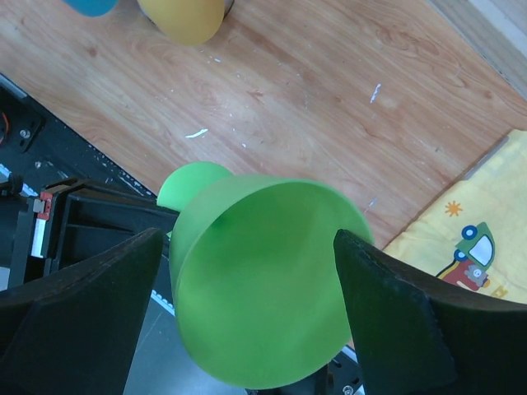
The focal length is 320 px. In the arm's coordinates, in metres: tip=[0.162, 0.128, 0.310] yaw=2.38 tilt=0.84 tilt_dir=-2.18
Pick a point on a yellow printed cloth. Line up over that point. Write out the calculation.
Yellow printed cloth: pixel (467, 240)
Spot straight below the gripper: (262, 224)
Gap right in the picture ≈ 0.220 m
Gap up in the picture ≈ -0.045 m
Picture right, in the arm's axes = (cos(yaw), sin(yaw)) = (cos(2.38), sin(2.38)) = (-0.724, 0.690)
Picture up, in the arm's axes = (-sin(yaw), cos(yaw)) = (-0.690, -0.724)
Move = gap right · picture right + gap up · picture up = 0.220 · (-0.724, 0.690) + (-0.045) · (-0.690, -0.724) = (-0.128, 0.184) m
Target = tip + move = (0.162, 0.128) + (-0.128, 0.184) = (0.034, 0.312) m
Length of the move = √((-0.128)² + 0.184²) = 0.224 m
Lined up before the move (within 0.02 m)? 0.224 ≥ 0.02, so no
